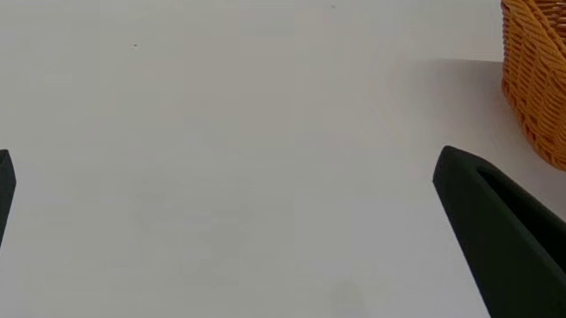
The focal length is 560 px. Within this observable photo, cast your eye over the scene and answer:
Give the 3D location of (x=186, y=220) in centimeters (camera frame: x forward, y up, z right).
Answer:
(35.2, -3.9, -6.2)

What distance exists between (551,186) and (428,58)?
0.17 m

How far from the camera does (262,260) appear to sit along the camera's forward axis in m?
0.34

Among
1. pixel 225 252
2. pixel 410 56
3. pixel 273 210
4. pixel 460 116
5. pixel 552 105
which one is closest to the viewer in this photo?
pixel 225 252

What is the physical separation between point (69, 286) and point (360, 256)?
17.6 centimetres

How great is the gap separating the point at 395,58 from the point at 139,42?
0.23 m

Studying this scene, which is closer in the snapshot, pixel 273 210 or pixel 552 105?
pixel 273 210

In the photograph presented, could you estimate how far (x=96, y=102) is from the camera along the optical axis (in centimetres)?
42.6

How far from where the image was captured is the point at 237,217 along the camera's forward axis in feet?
1.18

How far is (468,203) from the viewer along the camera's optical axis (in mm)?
118

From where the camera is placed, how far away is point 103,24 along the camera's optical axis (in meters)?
0.51

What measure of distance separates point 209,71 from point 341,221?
0.615ft

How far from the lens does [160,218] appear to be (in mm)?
350

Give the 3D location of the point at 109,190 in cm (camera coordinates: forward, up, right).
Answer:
(35.9, -2.1, -11.5)

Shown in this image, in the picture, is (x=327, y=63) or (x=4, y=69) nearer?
(x=4, y=69)

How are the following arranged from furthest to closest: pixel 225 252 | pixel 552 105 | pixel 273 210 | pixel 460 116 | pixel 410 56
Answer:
1. pixel 410 56
2. pixel 460 116
3. pixel 552 105
4. pixel 273 210
5. pixel 225 252

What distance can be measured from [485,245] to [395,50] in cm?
45.9

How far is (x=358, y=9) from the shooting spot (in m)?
0.60

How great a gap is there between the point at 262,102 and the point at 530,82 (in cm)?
19.6

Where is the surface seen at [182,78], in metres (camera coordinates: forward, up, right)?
(0.467, 0.067, -0.085)

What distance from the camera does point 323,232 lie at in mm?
364

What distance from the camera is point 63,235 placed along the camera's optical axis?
0.33 m

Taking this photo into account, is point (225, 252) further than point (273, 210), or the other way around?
point (273, 210)
